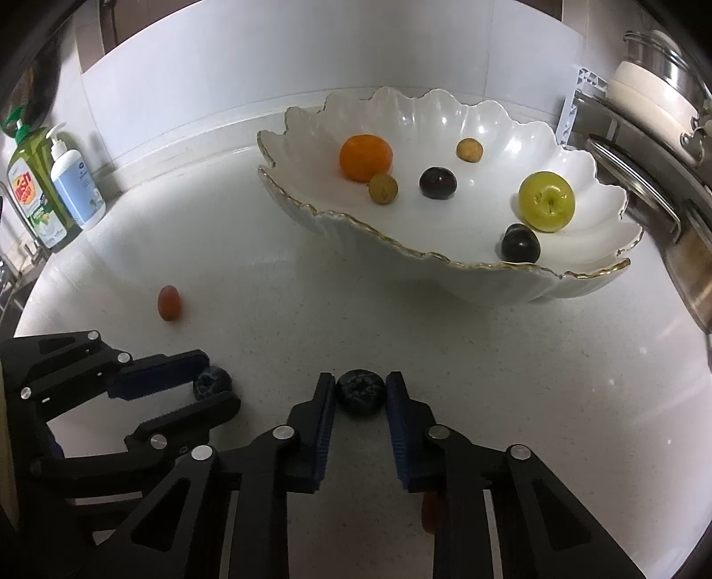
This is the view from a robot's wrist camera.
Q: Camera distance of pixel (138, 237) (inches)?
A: 8.4 inches
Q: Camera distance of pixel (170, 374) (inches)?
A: 4.3 inches
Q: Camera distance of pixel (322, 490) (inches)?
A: 4.0 inches
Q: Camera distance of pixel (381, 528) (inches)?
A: 3.5 inches
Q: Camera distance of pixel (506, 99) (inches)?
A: 11.0 inches
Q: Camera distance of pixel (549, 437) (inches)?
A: 4.1 inches
